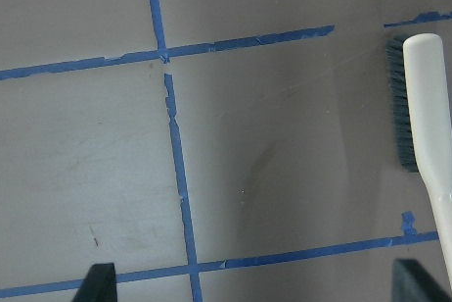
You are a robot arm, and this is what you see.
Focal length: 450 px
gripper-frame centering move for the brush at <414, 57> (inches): right 7; up 3
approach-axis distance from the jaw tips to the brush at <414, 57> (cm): 29
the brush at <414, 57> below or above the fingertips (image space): above
